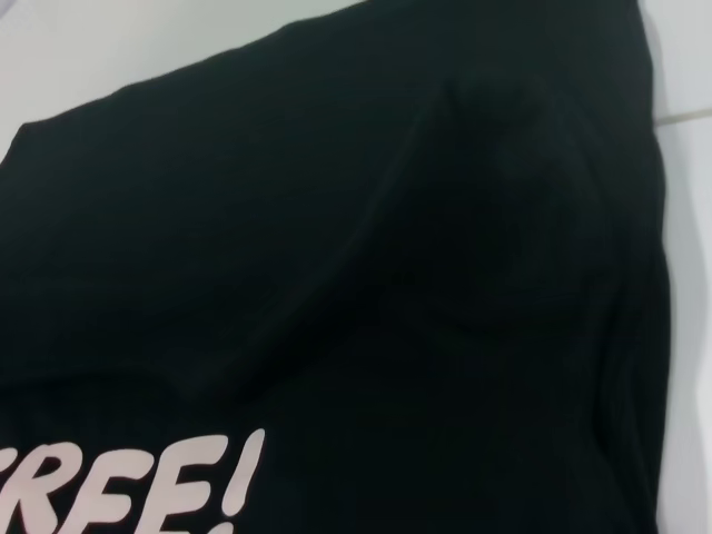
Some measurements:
[request] Tell me how much more distant the surface at [81, 67] is than the surface at [378, 211].
1) 218 millimetres
2) 379 millimetres
3) 126 millimetres
4) 658 millimetres
[reply] 2
[request] What depth would a depth sensor at the camera report for the surface at [612, 231]?
1) 284 millimetres
2) 146 millimetres
3) 553 millimetres
[reply] 1
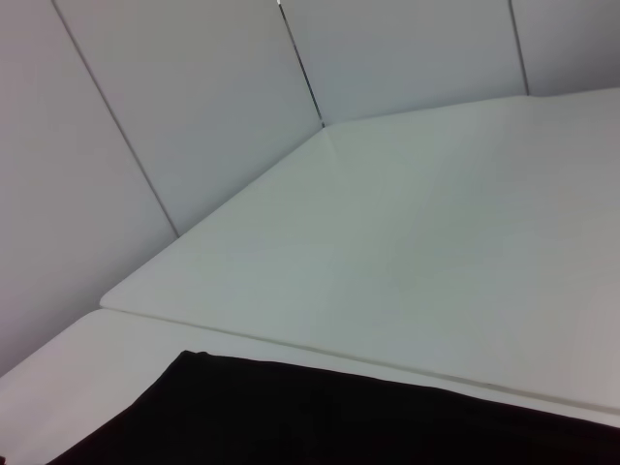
[request] Tell me how much more distant the surface at [336, 83] is than the surface at [169, 259].
1) 644 millimetres
2) 260 millimetres
3) 1014 millimetres
4) 409 millimetres
[reply] 2
[request] What depth would a depth sensor at the camera report for the surface at [312, 40]?
1) 395 millimetres
2) 1108 millimetres
3) 662 millimetres
4) 1856 millimetres
[reply] 2
